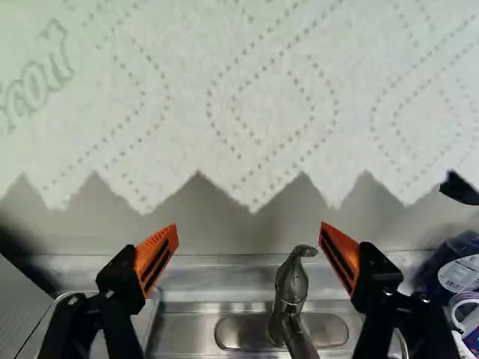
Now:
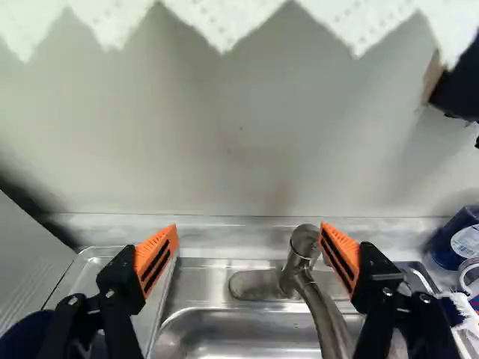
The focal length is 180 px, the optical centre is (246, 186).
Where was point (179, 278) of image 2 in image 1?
[161, 327]
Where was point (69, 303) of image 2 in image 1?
on the gripper
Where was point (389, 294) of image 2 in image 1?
on the gripper
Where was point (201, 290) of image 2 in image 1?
[185, 341]
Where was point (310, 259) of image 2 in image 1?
[296, 305]
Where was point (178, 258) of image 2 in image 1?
[160, 303]
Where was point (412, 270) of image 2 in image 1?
hidden
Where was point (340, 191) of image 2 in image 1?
hidden
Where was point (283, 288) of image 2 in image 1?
[272, 335]
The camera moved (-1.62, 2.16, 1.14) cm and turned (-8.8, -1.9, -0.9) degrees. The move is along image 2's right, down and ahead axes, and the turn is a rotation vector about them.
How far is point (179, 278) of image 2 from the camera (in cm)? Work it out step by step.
Match in image 1: (161, 327)
Lens distortion: small
Corrected for the turn = (161, 327) rotated by (8.8, 1.9, 0.9) degrees = (174, 284)
Parallax in y = 284 - 278 = 6 px, too small to triangulate
Depth by eye ~ 39.8 cm
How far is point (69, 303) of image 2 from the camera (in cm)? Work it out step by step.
Match in image 1: it moves with the camera, so can't triangulate
Depth by eye ~ 9.7 cm
